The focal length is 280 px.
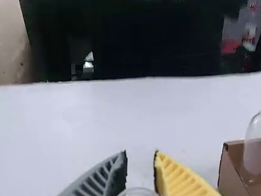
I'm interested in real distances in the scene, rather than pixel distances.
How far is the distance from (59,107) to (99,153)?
0.11 m

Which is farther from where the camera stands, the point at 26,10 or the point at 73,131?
the point at 26,10

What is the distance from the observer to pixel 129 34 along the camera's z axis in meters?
0.57

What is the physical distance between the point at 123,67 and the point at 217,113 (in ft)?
1.03

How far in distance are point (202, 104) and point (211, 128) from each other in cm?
5.1

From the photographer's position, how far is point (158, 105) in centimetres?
35.8

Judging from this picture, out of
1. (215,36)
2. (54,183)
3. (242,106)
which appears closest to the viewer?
(54,183)

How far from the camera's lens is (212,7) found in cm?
53.5

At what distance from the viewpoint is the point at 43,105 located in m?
0.38

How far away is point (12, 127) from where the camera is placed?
1.113ft

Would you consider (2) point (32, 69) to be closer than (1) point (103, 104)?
No

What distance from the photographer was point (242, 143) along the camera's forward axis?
220 millimetres

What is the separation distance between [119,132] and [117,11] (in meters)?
0.31

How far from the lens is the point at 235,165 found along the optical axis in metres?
0.23

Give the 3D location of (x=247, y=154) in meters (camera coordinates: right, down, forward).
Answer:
(0.084, 0.041, 0.194)

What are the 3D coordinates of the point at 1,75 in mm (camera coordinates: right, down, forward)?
(-501, -85, 1139)

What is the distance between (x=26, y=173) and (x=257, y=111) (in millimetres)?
267

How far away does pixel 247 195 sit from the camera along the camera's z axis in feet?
0.61

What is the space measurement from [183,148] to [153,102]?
0.304 feet

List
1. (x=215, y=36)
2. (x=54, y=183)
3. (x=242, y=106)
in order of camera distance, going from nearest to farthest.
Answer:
(x=54, y=183)
(x=242, y=106)
(x=215, y=36)

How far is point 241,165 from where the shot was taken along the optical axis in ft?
0.69

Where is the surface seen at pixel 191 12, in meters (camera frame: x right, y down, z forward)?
(0.118, -0.167, 0.541)

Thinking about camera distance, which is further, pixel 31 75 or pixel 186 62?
pixel 31 75
